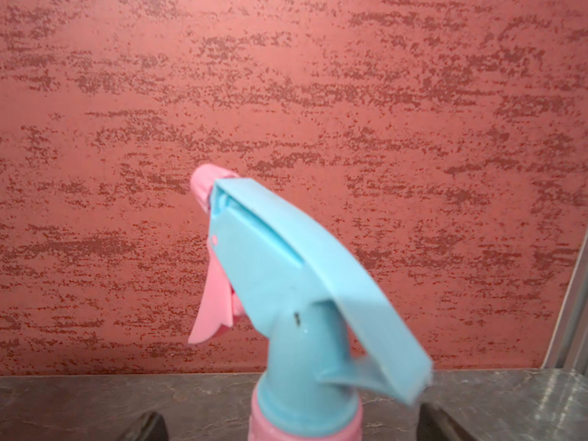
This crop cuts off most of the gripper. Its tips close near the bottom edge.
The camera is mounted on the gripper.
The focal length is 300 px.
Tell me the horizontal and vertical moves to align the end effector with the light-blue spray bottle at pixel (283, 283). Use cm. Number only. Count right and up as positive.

[-0.2, +5.1]

